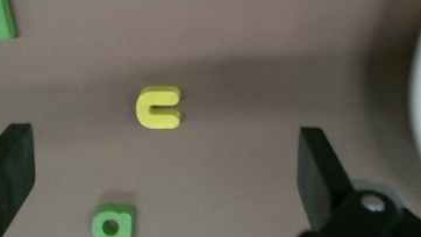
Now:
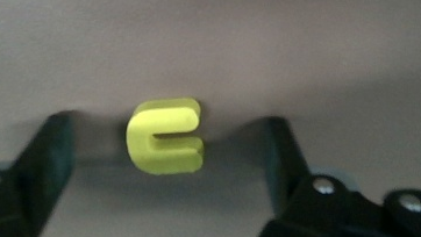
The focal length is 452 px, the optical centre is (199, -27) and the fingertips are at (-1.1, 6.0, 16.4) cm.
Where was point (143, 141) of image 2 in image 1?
[145, 109]
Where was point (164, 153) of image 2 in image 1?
[156, 117]
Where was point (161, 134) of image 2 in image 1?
[155, 106]
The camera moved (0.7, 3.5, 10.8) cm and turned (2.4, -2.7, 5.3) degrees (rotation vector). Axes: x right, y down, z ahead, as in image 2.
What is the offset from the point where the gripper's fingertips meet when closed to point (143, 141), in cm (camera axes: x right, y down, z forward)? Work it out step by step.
In image 1: (145, 109)
Lens distortion: small
With the camera's turn undone = (145, 109) rotated by (-2.4, 2.7, -5.3) degrees = (180, 133)
Shift in x = 180 − 143 = 37 px
Pixels from centre = 180 − 199 = -19 px
Depth = (focal length × move right − pixels from centre × move ahead) ÷ shift = (452 × 0.7 − (-19) × 10.8) ÷ 37 = (316.4 − (-205.2)) ÷ 37 = 521.6 ÷ 37 = 14.1 cm
Right of the camera = (x − centre x) × depth ÷ focal length = (143 − 199) × 14.1 ÷ 452 = -1.7 cm
Down from the camera = (y − centre y) × depth ÷ focal length = (141 − (-27)) × 14.1 ÷ 452 = 5.2 cm
Offset = (right, down, depth) − fingertips = (-1.7, 5.2, 14.1) − (-1.1, 6.0, 16.4) = (-0.6, -0.8, -2.3) cm
Between the fingers? yes
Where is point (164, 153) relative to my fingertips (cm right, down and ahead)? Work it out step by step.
In image 1: (156, 117)
Lens distortion: small
With the camera's turn undone = (156, 117) rotated by (-2.4, 2.7, -5.3) degrees = (191, 140)
Shift in x = 191 − 164 = 27 px
Pixels from centre = 191 − 199 = -8 px
Depth = (focal length × move right − pixels from centre × move ahead) ÷ shift = (452 × 0.7 − (-8) × 10.8) ÷ 27 = (316.4 − (-86.4)) ÷ 27 = 402.8 ÷ 27 = 14.9 cm
Right of the camera = (x − centre x) × depth ÷ focal length = (164 − 199) × 14.9 ÷ 452 = -1.2 cm
Down from the camera = (y − centre y) × depth ÷ focal length = (153 − (-27)) × 14.9 ÷ 452 = 5.9 cm
Offset = (right, down, depth) − fingertips = (-1.2, 5.9, 14.9) − (-1.1, 6.0, 16.4) = (-0.1, -0.1, -1.5) cm
Between the fingers? yes
